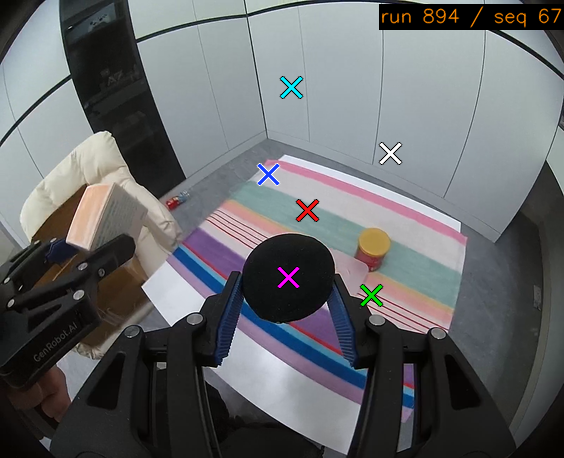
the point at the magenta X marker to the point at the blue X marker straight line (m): 0.51
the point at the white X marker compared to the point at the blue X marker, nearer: point at the blue X marker
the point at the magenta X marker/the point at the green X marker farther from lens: point at the green X marker
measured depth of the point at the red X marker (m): 0.48
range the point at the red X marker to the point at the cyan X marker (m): 1.08
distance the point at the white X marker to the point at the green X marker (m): 0.97
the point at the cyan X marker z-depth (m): 1.18
